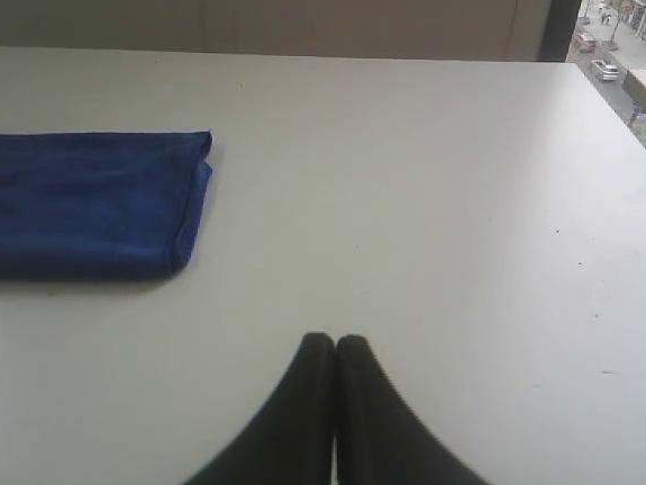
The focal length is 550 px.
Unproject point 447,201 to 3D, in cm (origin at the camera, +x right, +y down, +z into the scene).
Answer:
(9.9, -3.2, 43.5)

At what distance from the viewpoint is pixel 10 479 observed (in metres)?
0.26

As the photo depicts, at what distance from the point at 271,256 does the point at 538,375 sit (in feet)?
0.60

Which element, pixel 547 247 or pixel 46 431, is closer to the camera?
pixel 46 431

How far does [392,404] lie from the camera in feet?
0.29

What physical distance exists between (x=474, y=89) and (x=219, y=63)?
30.4cm

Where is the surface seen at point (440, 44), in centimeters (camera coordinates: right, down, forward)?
(22.2, -37.3, 103.6)

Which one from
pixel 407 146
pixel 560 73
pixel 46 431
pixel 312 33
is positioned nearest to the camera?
pixel 46 431

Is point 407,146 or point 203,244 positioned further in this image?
point 407,146

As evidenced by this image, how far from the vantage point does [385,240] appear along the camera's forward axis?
396 mm

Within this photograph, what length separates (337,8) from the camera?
0.97 m

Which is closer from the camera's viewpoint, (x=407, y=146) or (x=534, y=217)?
(x=534, y=217)

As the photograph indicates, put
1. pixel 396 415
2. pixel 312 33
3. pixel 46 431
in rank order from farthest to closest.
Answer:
pixel 312 33
pixel 46 431
pixel 396 415

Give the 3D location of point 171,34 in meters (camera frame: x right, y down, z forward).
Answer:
(-0.267, -0.367, 0.980)

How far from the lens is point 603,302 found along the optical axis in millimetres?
346

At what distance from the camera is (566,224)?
41.1cm

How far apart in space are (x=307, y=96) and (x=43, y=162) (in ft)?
0.89

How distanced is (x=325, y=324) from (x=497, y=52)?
911 millimetres

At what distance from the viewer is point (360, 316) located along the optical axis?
1.102ft

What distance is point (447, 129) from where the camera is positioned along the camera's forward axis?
534 millimetres

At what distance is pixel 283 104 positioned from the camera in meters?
0.58

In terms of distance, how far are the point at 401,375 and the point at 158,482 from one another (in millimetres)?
130

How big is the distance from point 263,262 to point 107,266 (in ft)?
0.32
